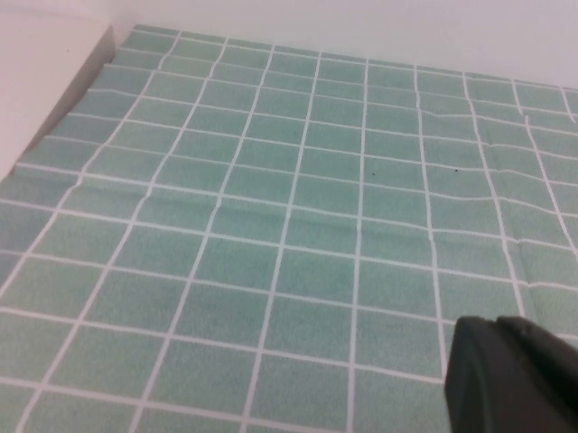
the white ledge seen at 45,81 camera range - 20.3 in
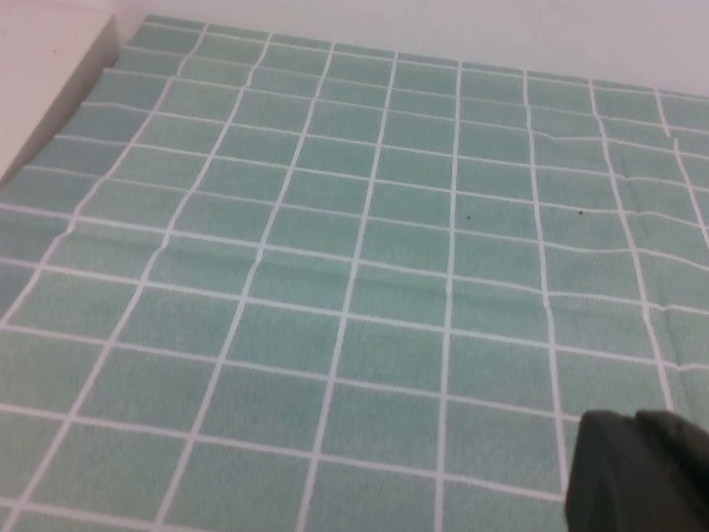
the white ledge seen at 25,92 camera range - 20.4 in
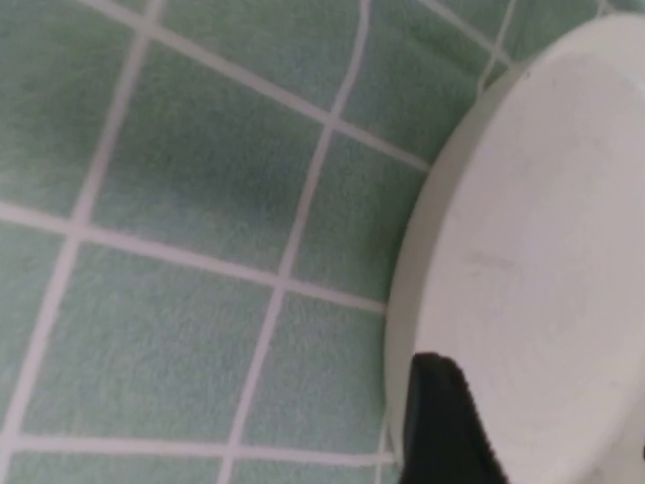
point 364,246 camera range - 6.1 in
